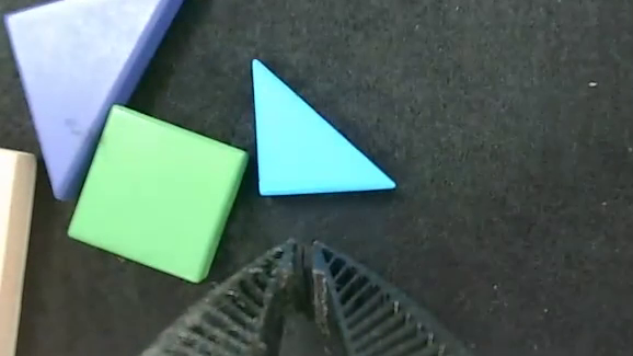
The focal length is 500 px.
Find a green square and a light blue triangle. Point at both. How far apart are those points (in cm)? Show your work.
Green square: pixel (159, 194), depth: about 13.1 cm
Light blue triangle: pixel (301, 146), depth: about 12.8 cm
Difference in the image plane: about 4.0 cm
Depth difference = 13.1 - 12.8 = 0.3 cm
Total distance = sqrt(difference in the image plane^2 + depth difference^2) = sqrt(4.0^2 + 0.3^2) = 4.0 cm
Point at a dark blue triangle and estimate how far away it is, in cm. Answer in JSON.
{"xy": [89, 41], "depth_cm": 12.9}
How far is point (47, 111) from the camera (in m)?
0.130
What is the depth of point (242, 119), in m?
0.137
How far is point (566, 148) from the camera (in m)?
0.136
